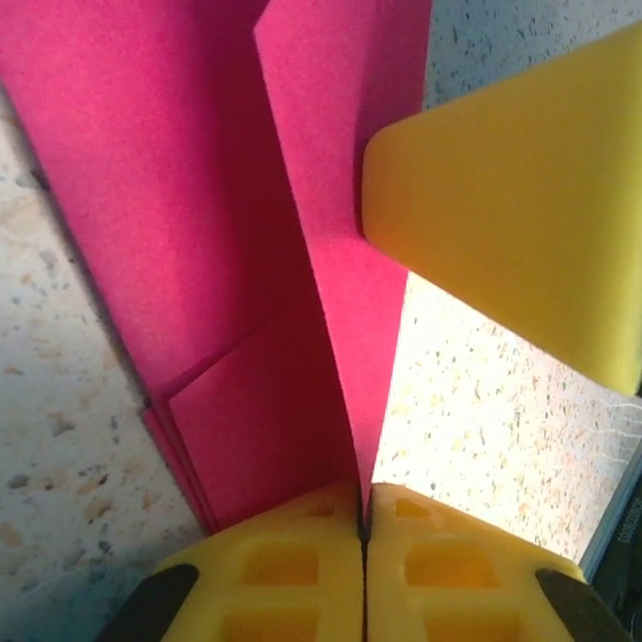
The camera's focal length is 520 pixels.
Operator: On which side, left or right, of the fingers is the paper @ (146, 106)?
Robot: left
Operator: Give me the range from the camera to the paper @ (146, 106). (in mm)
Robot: 62 mm
